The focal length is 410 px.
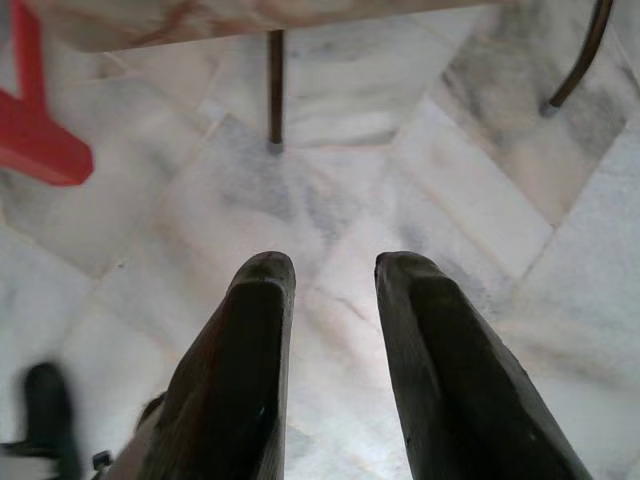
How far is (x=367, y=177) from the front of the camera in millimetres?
658

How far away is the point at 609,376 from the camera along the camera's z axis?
25.98 inches

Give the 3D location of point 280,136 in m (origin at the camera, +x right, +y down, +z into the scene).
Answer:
(-0.051, -0.153, 0.618)

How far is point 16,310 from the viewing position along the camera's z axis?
61.8 centimetres

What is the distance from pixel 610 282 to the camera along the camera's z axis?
2.191 feet

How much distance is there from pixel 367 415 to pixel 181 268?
1.219 ft

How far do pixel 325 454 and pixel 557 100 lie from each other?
68.5 cm

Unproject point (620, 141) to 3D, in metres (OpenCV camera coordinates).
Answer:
(0.528, -0.163, 0.679)

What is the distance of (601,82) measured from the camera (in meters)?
0.68

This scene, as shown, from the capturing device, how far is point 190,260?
634 mm

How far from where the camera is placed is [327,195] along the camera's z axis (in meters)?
0.65

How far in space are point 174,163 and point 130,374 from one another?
0.34 metres

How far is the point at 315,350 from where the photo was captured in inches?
24.85

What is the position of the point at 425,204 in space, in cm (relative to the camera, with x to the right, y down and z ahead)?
(18.4, -5.2, 66.0)

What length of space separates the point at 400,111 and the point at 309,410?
50.5cm

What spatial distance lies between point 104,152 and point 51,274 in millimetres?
207

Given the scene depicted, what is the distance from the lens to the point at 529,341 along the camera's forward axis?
657 millimetres

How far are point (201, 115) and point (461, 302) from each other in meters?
0.65
